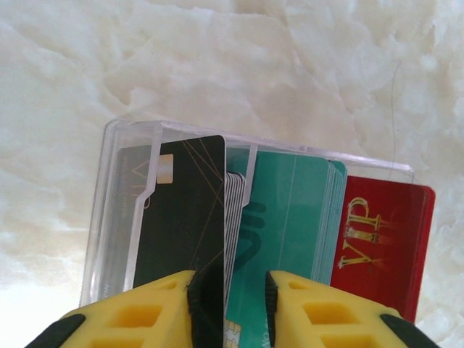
To push the red card at (387, 214) off the nearer of the photo's left and right edges, which side of it do I poke, left or right?
left
Copying the photo's arrangement of the dark VIP card at (183, 222) and the red card at (387, 214) onto a shelf, which side would the red card at (387, 214) occupy, left or right?
right
If a tape measure were stretched from the dark VIP card at (183, 222) to the teal-green credit card at (283, 228), which way would it unroll in the image, right or left?
right
